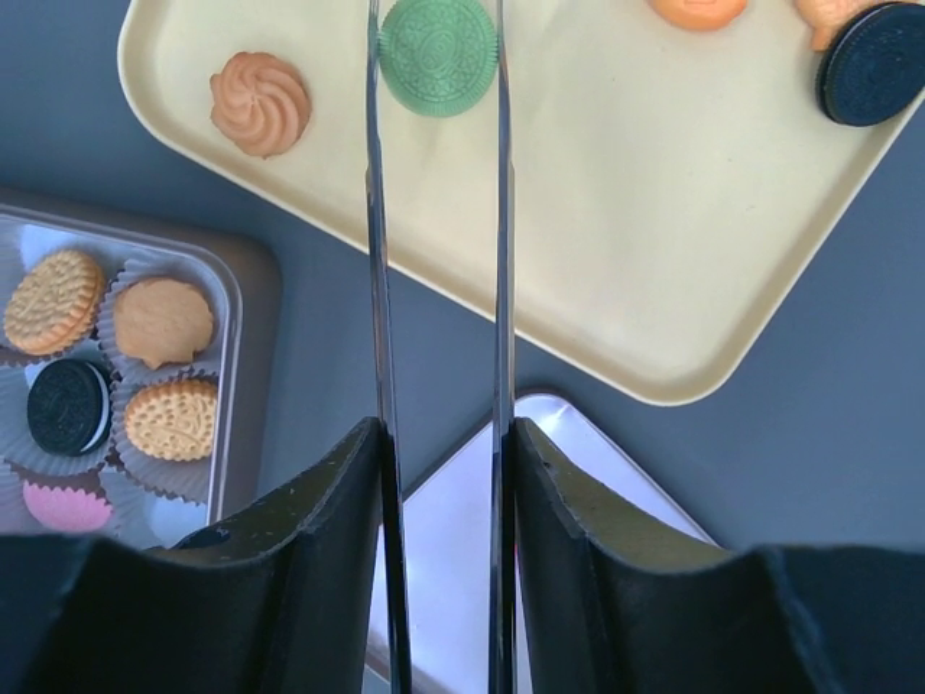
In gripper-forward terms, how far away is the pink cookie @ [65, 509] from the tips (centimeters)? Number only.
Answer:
3.7
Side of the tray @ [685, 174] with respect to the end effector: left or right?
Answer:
right
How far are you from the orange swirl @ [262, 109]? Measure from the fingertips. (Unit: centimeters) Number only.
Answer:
17.0
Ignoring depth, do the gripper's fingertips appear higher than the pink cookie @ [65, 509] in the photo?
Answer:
yes
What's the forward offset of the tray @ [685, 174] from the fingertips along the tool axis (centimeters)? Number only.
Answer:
14.6
